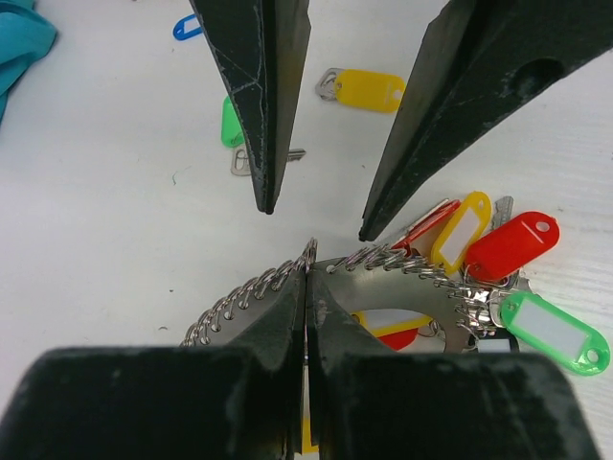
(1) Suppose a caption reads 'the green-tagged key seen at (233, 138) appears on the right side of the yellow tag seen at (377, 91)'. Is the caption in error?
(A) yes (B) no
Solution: (A)
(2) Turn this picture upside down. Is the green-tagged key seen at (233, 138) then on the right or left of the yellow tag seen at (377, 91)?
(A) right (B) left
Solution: (A)
